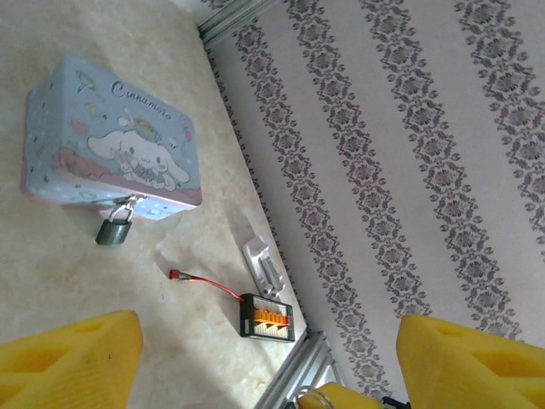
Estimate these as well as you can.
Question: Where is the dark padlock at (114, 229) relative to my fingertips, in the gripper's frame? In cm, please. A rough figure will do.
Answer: Move 17 cm left, 11 cm down and 24 cm forward.

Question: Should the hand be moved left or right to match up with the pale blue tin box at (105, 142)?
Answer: Left for the pale blue tin box at (105, 142).

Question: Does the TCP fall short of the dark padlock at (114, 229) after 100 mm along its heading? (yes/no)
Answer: yes

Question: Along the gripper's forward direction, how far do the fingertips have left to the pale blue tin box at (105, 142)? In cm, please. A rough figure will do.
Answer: Approximately 24 cm.

